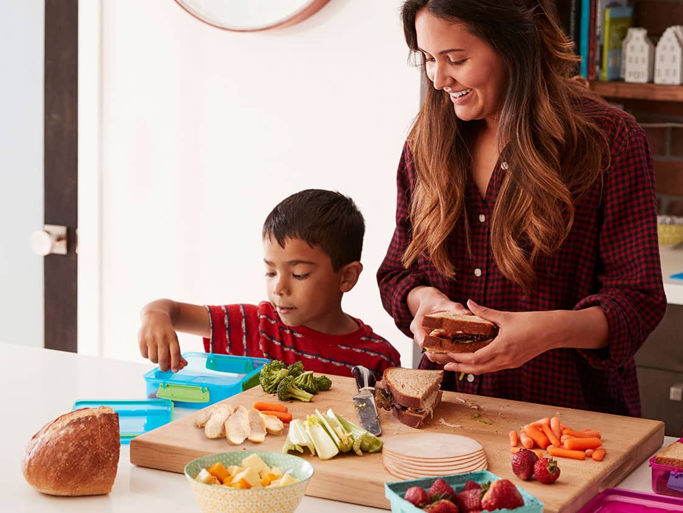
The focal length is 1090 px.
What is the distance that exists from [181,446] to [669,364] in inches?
66.1

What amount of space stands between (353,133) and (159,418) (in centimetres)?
117

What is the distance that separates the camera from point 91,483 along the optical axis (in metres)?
1.40

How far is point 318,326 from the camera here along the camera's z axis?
7.00 feet

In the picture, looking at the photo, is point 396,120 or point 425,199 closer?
point 425,199

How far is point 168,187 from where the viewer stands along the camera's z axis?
2.99 meters

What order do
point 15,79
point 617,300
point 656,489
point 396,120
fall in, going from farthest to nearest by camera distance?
point 15,79
point 396,120
point 617,300
point 656,489

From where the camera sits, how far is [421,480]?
1231mm

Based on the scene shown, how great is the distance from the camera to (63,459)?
1389 millimetres

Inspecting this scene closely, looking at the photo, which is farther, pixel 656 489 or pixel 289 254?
pixel 289 254

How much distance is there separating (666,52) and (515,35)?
61.2 inches

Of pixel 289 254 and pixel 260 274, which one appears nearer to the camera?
pixel 289 254

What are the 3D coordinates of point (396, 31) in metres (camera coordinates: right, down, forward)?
(0.13, -0.53, 2.58)

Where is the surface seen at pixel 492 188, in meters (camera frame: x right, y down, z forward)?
(0.25, -0.11, 1.82)

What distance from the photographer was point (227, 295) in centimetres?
293

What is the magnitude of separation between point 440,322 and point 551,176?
305mm

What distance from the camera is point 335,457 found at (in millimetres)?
1453

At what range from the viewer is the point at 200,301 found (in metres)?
2.98

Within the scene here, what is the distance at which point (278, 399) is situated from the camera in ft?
5.64

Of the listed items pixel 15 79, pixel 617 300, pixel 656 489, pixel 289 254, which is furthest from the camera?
pixel 15 79

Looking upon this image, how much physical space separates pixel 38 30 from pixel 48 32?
0.07 metres

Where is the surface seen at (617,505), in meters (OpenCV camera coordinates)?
(0.35, 0.32, 1.36)

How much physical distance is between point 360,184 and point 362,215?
0.11 meters
